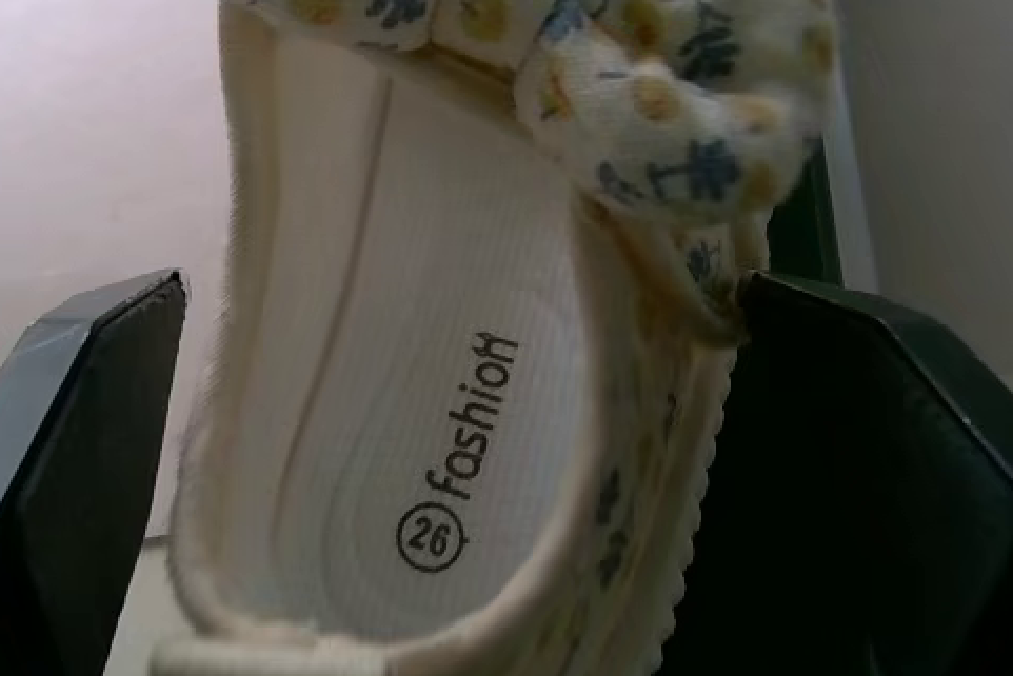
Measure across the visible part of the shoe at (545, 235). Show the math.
Real span ≈ 6.5 cm
Edge pixels: (231, 227), (762, 242)
Apparent span = √((762 − 231)² + (242 − 227)²) = 531 px
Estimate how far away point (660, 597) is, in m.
0.09
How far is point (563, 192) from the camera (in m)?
0.09
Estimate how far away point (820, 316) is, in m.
0.09
